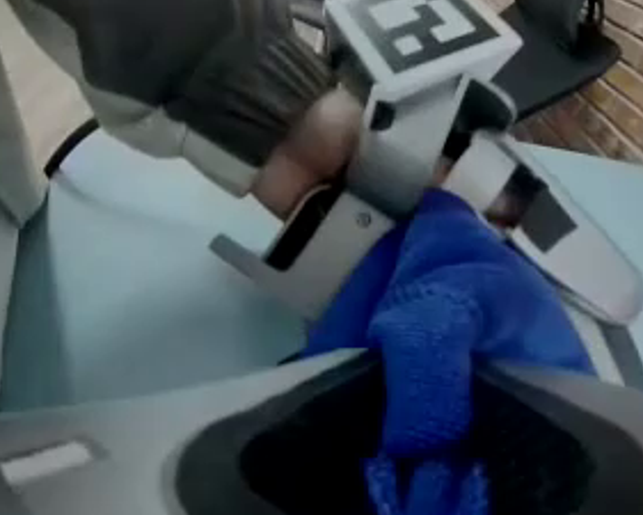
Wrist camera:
the point at (x=204, y=147) to the point at (x=197, y=397) dist (inches):
3.6
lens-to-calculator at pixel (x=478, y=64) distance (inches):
Not found.
the point at (x=339, y=65) range from camera (inches):
5.2
pixel of the marker cube:
(x=417, y=30)
